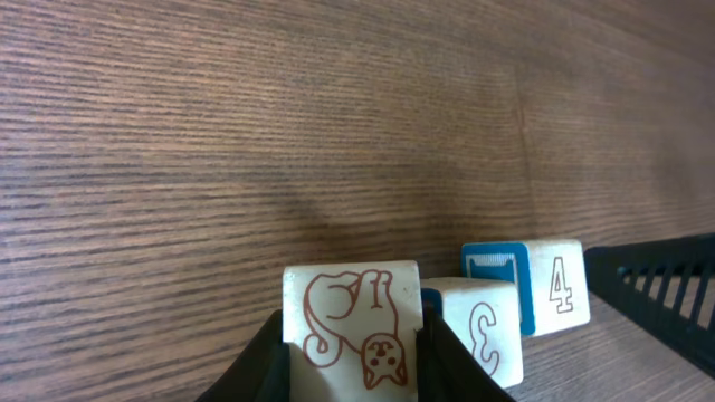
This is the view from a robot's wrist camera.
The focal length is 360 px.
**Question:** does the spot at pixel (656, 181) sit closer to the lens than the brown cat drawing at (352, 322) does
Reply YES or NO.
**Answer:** NO.

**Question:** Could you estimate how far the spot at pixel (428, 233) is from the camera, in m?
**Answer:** 0.135 metres.

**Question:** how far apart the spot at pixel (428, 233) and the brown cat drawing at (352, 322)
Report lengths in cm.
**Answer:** 6.3 centimetres.

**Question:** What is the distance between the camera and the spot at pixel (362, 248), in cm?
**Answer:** 12.1 centimetres.

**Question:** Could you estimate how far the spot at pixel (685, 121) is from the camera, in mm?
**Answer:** 263 millimetres.

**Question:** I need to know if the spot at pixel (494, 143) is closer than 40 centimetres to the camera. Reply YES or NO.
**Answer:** YES.

